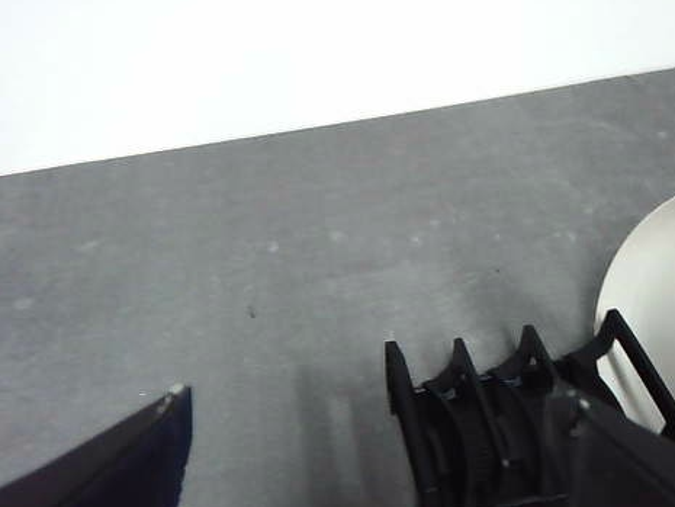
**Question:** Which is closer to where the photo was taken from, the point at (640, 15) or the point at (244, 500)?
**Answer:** the point at (244, 500)

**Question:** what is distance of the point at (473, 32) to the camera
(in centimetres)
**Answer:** roughly 79.4 cm

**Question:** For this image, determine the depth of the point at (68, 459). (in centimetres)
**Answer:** roughly 9.9 cm

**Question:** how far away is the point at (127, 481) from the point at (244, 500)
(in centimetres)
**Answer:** roughly 41.2 cm

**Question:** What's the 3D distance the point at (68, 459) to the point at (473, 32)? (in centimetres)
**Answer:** roughly 78.2 cm

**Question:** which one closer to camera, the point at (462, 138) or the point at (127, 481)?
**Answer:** the point at (127, 481)

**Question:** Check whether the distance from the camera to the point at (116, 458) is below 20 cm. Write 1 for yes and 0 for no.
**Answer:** 1

